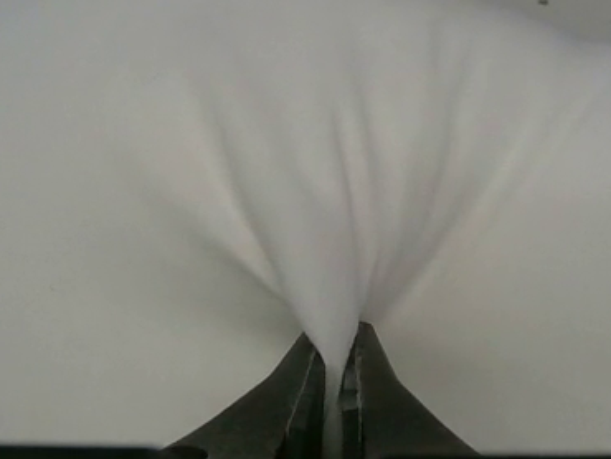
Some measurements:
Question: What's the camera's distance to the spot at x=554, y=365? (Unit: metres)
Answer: 0.241

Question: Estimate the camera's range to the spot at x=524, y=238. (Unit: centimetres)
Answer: 24.4

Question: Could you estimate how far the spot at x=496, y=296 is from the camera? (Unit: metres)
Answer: 0.240

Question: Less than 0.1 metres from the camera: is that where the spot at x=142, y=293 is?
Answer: No

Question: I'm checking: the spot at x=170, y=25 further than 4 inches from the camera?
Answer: Yes

